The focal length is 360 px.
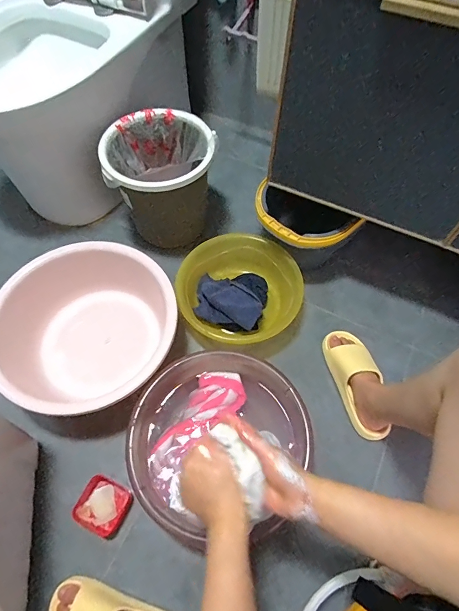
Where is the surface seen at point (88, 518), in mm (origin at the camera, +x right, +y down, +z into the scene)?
(-271, 408, 692)

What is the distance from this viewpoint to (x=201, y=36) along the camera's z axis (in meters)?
1.019

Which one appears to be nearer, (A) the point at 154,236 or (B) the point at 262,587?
(B) the point at 262,587

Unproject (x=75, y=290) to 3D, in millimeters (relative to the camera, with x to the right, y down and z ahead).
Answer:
(-360, -34, 846)

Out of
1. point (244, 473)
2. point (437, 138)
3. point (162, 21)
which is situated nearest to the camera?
point (244, 473)

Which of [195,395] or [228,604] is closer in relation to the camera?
[228,604]

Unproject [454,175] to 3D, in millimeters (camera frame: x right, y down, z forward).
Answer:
(396, -229, 635)

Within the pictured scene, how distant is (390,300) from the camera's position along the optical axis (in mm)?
955

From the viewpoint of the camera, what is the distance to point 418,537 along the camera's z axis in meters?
0.354

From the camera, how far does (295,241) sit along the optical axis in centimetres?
82.3

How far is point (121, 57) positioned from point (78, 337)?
2.217 feet

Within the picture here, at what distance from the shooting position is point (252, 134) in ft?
3.951

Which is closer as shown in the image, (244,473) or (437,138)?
(244,473)

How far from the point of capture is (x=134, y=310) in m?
0.899

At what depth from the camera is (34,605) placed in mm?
626

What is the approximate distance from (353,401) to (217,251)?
475 mm

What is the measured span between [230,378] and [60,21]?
2.919 feet

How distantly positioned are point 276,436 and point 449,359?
0.397 m

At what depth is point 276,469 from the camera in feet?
1.353

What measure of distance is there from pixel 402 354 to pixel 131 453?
663 millimetres

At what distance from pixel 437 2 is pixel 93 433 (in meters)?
0.891

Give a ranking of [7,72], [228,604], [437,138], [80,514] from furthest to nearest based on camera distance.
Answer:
[7,72] → [80,514] → [437,138] → [228,604]

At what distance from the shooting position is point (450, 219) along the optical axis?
2.264 feet
